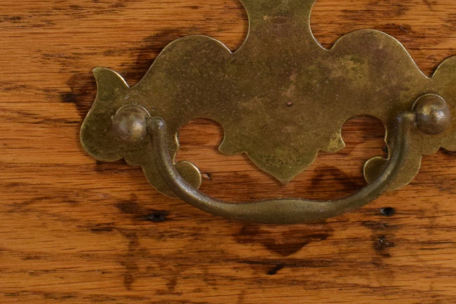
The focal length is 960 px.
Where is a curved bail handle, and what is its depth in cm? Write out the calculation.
Location: (281, 205)
Endpoints: (170, 187), (393, 181)
Apparent size = √((393 - 170)² + (187 - 181)²) = 223 px
Physical size ≈ 5.8 cm
Depth = focal length × physical size / apparent size = 960 × 5.8 / 223 = 25.0 cm
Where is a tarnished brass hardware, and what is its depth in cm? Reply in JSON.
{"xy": [281, 102], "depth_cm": 25.0}
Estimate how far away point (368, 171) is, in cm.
25.6
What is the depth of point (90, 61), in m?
0.249
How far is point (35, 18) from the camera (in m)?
0.247
